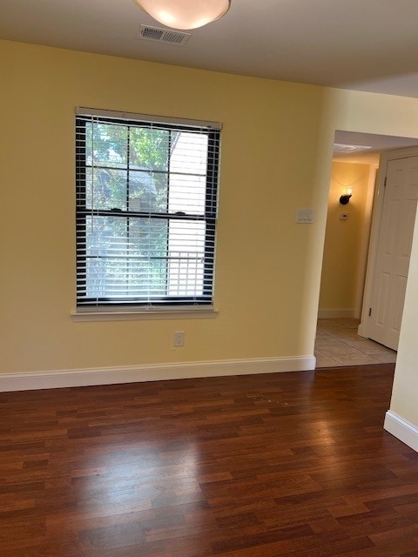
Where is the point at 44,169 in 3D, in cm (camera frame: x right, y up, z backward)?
(-116, 77, -282)

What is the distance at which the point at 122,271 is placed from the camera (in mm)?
3129

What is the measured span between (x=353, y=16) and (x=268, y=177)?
1354 mm

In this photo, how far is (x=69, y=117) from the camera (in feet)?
9.25

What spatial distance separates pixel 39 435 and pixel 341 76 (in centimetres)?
323

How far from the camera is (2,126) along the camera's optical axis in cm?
271

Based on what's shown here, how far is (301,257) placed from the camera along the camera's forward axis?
348 cm

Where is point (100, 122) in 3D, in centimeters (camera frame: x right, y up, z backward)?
(-79, 114, -290)

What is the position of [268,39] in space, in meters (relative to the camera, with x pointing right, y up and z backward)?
(0.36, 1.44, -2.40)

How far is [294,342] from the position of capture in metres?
3.59

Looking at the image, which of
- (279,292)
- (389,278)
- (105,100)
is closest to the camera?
(105,100)

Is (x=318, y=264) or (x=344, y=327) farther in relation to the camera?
(x=344, y=327)

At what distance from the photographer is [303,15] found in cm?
209

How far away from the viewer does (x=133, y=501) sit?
1.87 m

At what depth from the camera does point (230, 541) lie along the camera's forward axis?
1677mm

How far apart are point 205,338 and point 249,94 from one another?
201 cm

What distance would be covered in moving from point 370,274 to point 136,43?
357 centimetres

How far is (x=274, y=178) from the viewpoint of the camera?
3.31 m

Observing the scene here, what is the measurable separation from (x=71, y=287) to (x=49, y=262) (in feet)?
0.81

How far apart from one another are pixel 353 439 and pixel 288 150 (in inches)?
88.2

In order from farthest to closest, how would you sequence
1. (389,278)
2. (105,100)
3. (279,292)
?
(389,278) → (279,292) → (105,100)

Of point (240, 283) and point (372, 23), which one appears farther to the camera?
point (240, 283)

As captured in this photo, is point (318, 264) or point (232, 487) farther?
point (318, 264)
